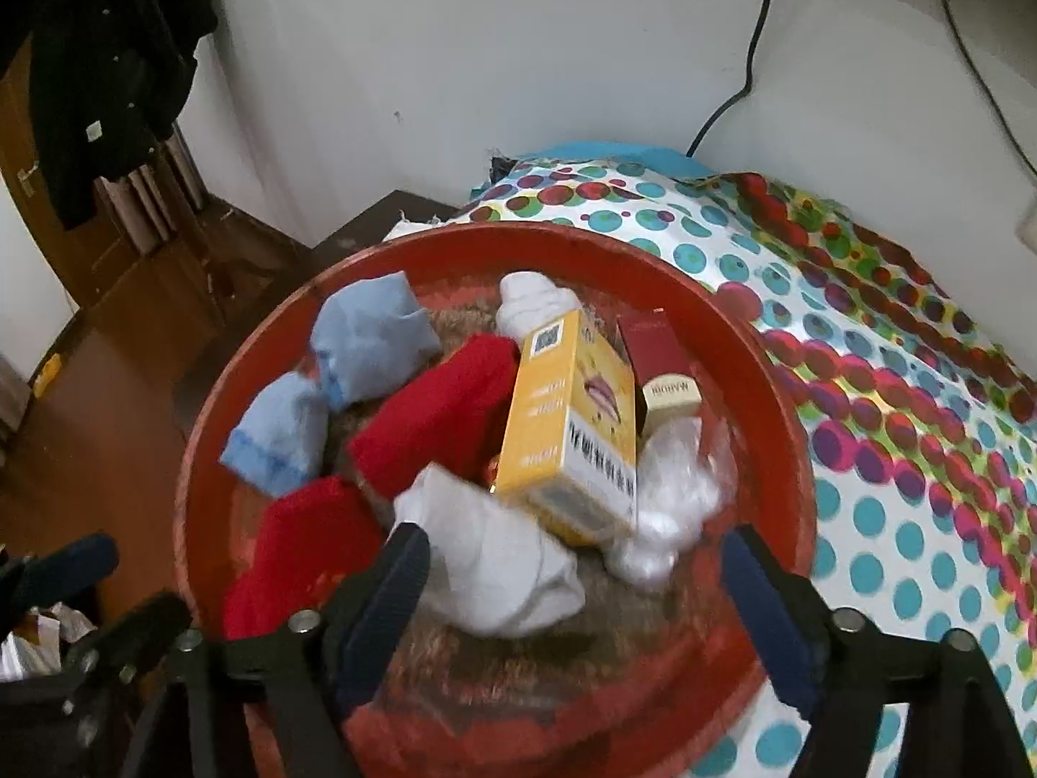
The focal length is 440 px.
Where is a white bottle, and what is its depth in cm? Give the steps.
Pixel: (534, 301)
Opposite edges: (496, 322), (555, 284)
Span in the image = sqrt((555 - 496)^2 + (322 - 284)^2) = 70 px
Actual span: about 3.9 cm
Depth = focal length * actual span / span in the image = 440 * 3.9 / 70 = 24.5 cm
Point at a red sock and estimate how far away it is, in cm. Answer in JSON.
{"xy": [433, 420], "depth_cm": 17.0}
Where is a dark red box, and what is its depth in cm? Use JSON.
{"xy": [660, 362], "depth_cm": 21.9}
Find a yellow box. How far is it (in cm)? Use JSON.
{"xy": [570, 427], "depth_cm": 14.9}
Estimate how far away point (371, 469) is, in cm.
16.0
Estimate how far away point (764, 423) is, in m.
0.209
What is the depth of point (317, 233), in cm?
99.4
